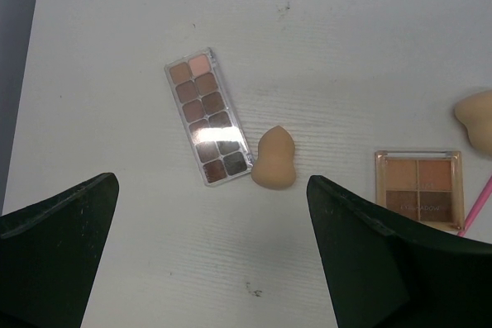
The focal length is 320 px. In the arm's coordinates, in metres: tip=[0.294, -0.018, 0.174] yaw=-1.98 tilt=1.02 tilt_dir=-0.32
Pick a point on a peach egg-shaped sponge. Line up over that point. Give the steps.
Peach egg-shaped sponge: at (274, 159)
Spot straight below the gripper: (244, 184)
Offset right in the image ≈ 0.028 m
Offset up in the image ≈ 0.020 m
Image right, in the arm's axes = (cos(yaw), sin(yaw)) = (cos(-1.98), sin(-1.98)) = (-0.398, -0.917)
Image up, in the arm's axes = (-sin(yaw), cos(yaw)) = (0.917, -0.398)
Move = offset right * image right + offset up * image up = 0.028 * (-0.398, -0.917) + 0.020 * (0.917, -0.398) = (0.007, -0.034) m
Goal = tip + move = (0.294, -0.018) + (0.007, -0.034) = (0.301, -0.052) m
Length of the move = sqrt(0.007^2 + (-0.034)^2) = 0.035 m
Already lined up (within 0.02 m)? 0.035 >= 0.02, so no
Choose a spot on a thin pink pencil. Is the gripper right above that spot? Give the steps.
Thin pink pencil: at (477, 203)
Spot straight below the gripper: (244, 184)
Offset right in the image ≈ 0.197 m
Offset up in the image ≈ -0.017 m
Image right, in the arm's axes = (cos(yaw), sin(yaw)) = (cos(-1.98), sin(-1.98)) = (-0.398, -0.917)
Image up, in the arm's axes = (-sin(yaw), cos(yaw)) = (0.917, -0.398)
Move = offset right * image right + offset up * image up = 0.197 * (-0.398, -0.917) + (-0.017) * (0.917, -0.398) = (-0.094, -0.174) m
Goal = tip + move = (0.294, -0.018) + (-0.094, -0.174) = (0.200, -0.192) m
Length of the move = sqrt((-0.094)^2 + (-0.174)^2) = 0.198 m
Lined up (within 0.02 m)? 0.198 >= 0.02, so no
